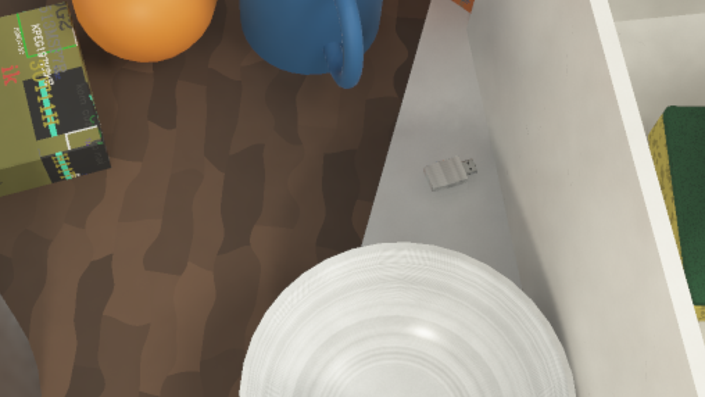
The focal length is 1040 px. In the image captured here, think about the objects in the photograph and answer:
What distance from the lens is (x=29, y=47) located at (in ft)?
1.785

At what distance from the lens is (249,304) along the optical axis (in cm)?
52.2

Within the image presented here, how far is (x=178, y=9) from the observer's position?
52.9 cm

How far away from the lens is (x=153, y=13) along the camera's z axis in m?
0.524

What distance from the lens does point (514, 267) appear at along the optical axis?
1.769 feet

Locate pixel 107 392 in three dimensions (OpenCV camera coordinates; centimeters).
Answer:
(-11.9, 9.4, 49.8)

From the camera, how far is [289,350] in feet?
1.591

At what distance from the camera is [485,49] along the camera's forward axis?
1.846ft

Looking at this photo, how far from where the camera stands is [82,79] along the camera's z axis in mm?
538

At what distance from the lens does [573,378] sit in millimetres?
465
